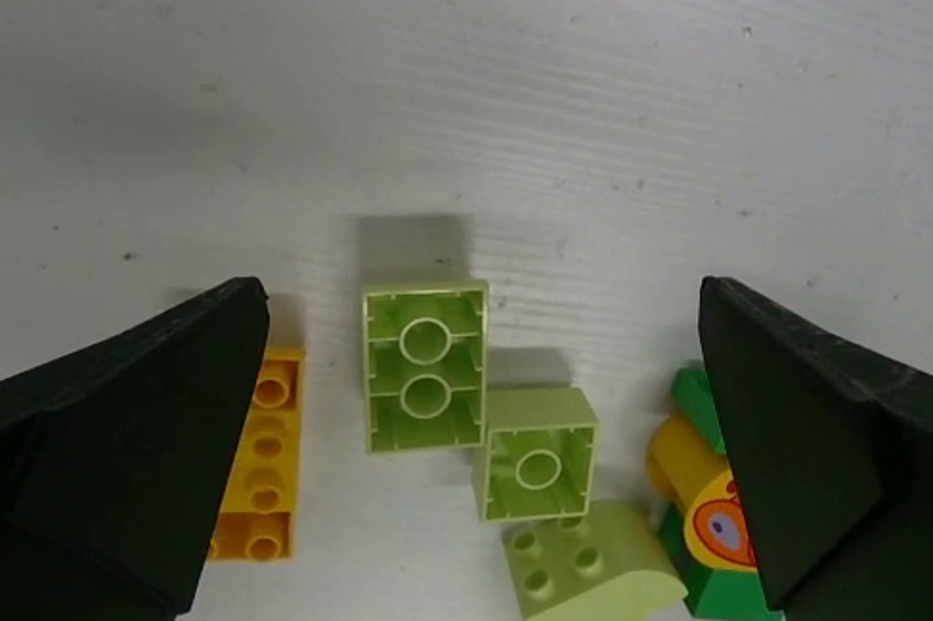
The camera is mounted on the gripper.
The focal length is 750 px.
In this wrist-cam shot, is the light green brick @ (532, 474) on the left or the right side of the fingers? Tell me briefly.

Hmm, right.

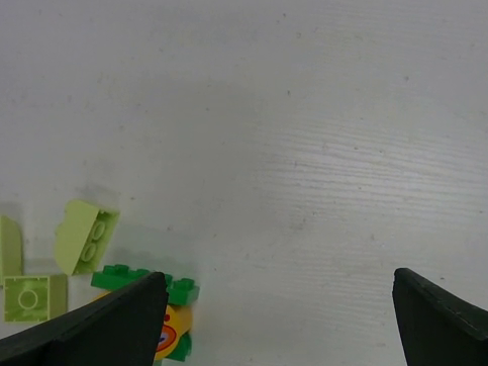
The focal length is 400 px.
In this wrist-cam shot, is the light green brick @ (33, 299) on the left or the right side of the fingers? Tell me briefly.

Hmm, left.

